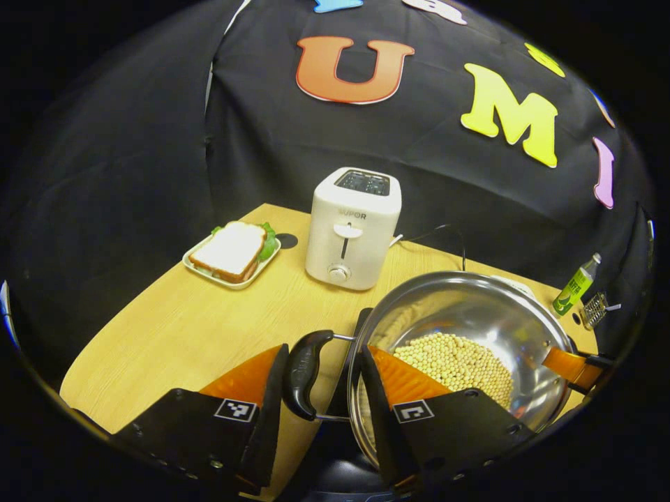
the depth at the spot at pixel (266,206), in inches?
About 22.8 inches
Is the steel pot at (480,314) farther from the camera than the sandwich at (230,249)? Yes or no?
No
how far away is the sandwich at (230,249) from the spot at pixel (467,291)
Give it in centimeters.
About 33.6 centimeters
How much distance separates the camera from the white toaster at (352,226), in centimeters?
About 27.6 centimeters
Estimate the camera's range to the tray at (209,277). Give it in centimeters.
About 29.6 centimeters
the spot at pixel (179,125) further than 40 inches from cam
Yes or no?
No
